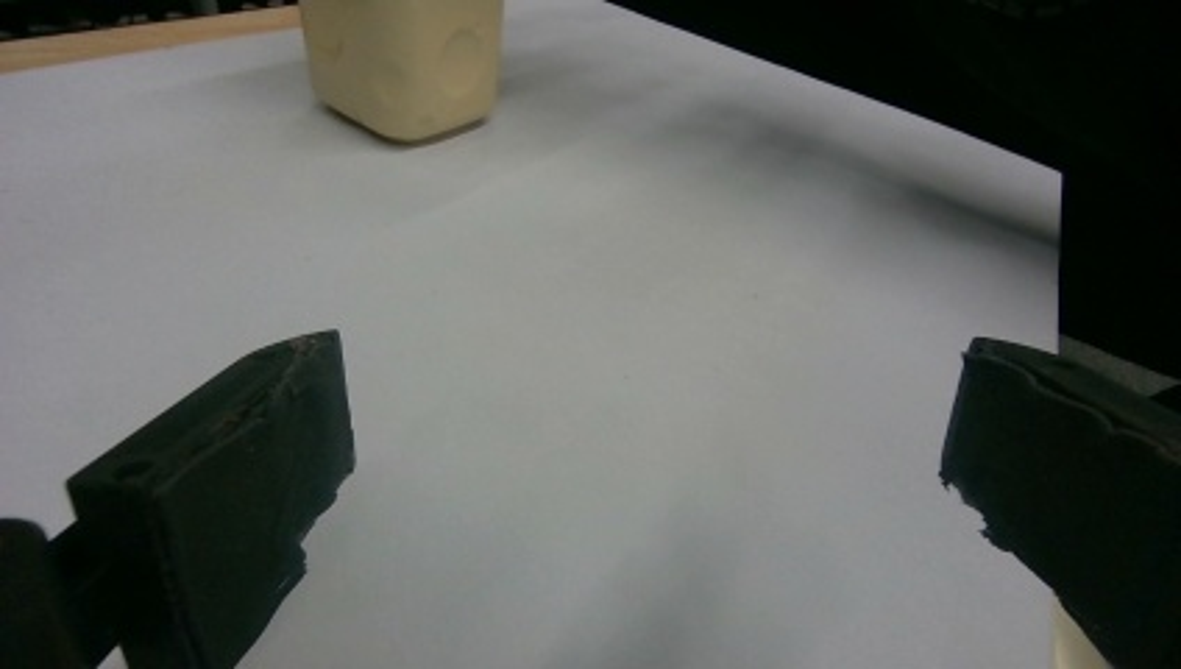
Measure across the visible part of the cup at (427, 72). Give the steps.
True span ~ 9.8 cm
Endpoints: (310, 72), (497, 72)
Apparent span = 497 - 310 = 187 px
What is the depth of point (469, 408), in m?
0.201
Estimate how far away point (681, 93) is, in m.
0.455
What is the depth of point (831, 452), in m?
0.215
